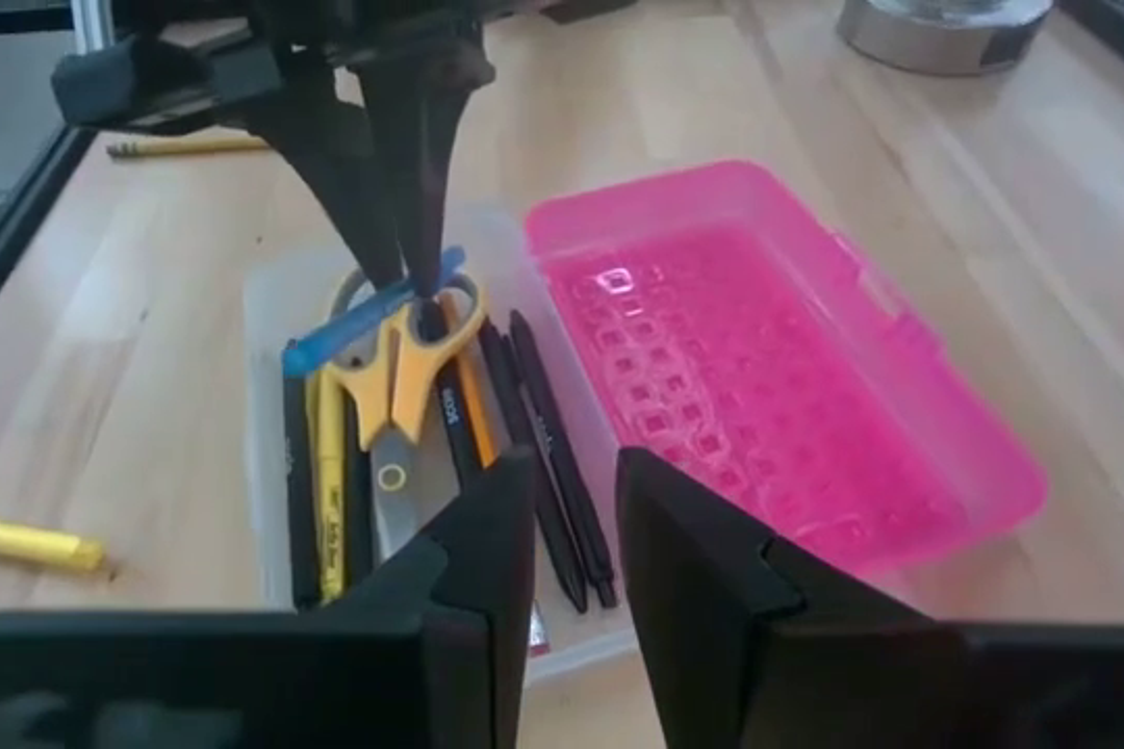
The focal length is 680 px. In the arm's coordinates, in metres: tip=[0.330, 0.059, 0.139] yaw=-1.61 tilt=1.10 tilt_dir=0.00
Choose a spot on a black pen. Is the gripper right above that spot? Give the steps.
Black pen: pixel (585, 527)
Going straight down, the gripper lands at: (577, 732)
Offset right in the image ≈ 0.006 m
Offset up in the image ≈ 0.064 m
Image right, in the arm's axes = (cos(yaw), sin(yaw)) = (cos(-1.61), sin(-1.61)) = (-0.039, -0.999)
Image up, in the arm's axes = (-sin(yaw), cos(yaw)) = (0.999, -0.039)
Move = offset right × image right + offset up × image up = 0.006 × (-0.039, -0.999) + 0.064 × (0.999, -0.039) = (0.064, -0.008) m
Target = tip + move = (0.330, 0.059) + (0.064, -0.008) = (0.394, 0.051) m
Distance to move = √(0.064² + (-0.008)²) = 0.064 m
Lined up (within 0.02 m)? 0.064 ≥ 0.02, so no
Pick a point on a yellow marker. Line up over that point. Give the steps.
Yellow marker: pixel (59, 550)
Going straight down, the gripper lands at: (577, 732)
Offset right in the image ≈ -0.191 m
Offset up in the image ≈ 0.059 m
Image right, in the arm's axes = (cos(yaw), sin(yaw)) = (cos(-1.61), sin(-1.61)) = (-0.039, -0.999)
Image up, in the arm's axes = (-sin(yaw), cos(yaw)) = (0.999, -0.039)
Move = offset right × image right + offset up × image up = -0.191 × (-0.039, -0.999) + 0.059 × (0.999, -0.039) = (0.066, 0.189) m
Target = tip + move = (0.330, 0.059) + (0.066, 0.189) = (0.396, 0.248) m
Distance to move = √(0.066² + 0.189²) = 0.200 m
Lined up before the move (within 0.02 m)? 0.200 ≥ 0.02, so no
